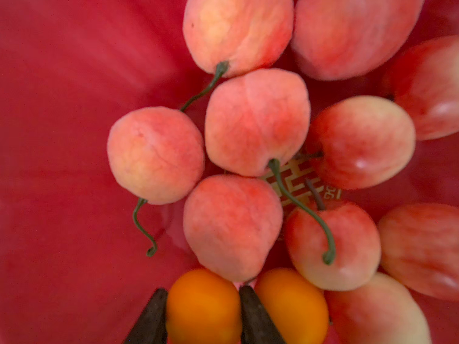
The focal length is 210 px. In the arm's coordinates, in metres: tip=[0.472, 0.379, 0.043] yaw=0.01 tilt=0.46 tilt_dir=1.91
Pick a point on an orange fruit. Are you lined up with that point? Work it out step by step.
Orange fruit: at (203, 317)
Going straight down, the gripper lands at: (204, 299)
Error right in the image: about 0.003 m
Error up in the image: about 0.005 m (measured parallel to the ground, though from here the point appears below the landing spot)
Image right, in the arm's axes = (cos(yaw), sin(yaw)) = (cos(0.01), sin(0.01)) = (1.000, 0.010)
Image up, in the arm's axes = (-sin(yaw), cos(yaw)) = (-0.010, 1.000)
Move = error right * image right + error up * image up = 0.003 * (1.000, 0.010) + 0.005 * (-0.010, 1.000) = (0.003, 0.005) m
Goal = tip + move = (0.472, 0.379) + (0.003, 0.005) = (0.475, 0.384) m
Length of the move = sqrt(0.003^2 + 0.005^2) = 0.006 m
Lined up (within 0.02 m)? 0.006 < 0.02, so yes
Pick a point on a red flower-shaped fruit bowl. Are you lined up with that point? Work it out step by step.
Red flower-shaped fruit bowl: at (53, 142)
Going straight down, the gripper lands at: (204, 299)
Error right in the image: about -0.063 m
Error up in the image: about 0.067 m
Image right, in the arm's axes = (cos(yaw), sin(yaw)) = (cos(0.01), sin(0.01)) = (1.000, 0.010)
Image up, in the arm's axes = (-sin(yaw), cos(yaw)) = (-0.010, 1.000)
Move = error right * image right + error up * image up = -0.063 * (1.000, 0.010) + 0.067 * (-0.010, 1.000) = (-0.064, 0.066) m
Goal = tip + move = (0.472, 0.379) + (-0.064, 0.066) = (0.408, 0.445) m
Length of the move = sqrt((-0.064)^2 + 0.066^2) = 0.092 m
Lined up (within 0.02 m)? 0.092 >= 0.02, so no
